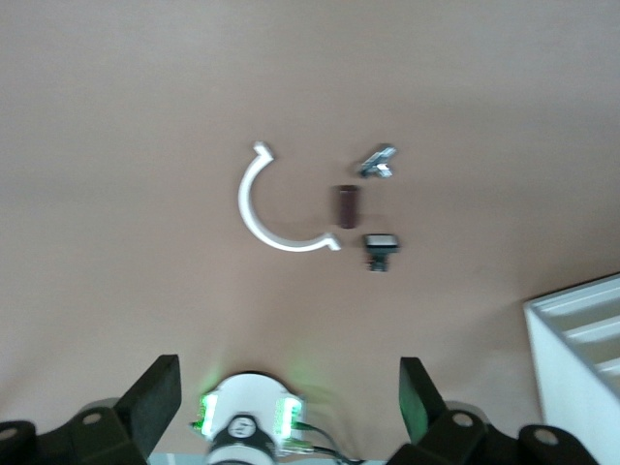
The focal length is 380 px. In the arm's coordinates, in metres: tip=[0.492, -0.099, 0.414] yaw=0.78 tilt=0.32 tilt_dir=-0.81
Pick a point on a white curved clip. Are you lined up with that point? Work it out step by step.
White curved clip: at (325, 239)
Where the gripper would land: (306, 165)
Error right in the picture ≈ 0.027 m
Error up in the picture ≈ -0.115 m
Picture right, in the arm's axes = (cos(yaw), sin(yaw)) = (cos(0.78), sin(0.78)) = (0.711, 0.703)
Picture up, in the arm's axes = (-sin(yaw), cos(yaw)) = (-0.703, 0.711)
Move = error right × picture right + error up × picture up = 0.027 × (0.711, 0.703) + (-0.115) × (-0.703, 0.711) = (0.100, -0.063) m
Goal = tip + move = (0.492, -0.099) + (0.100, -0.063) = (0.592, -0.162) m
Distance to move = √(0.100² + (-0.063)²) = 0.118 m
Lined up (within 0.02 m)? 0.118 ≥ 0.02, so no
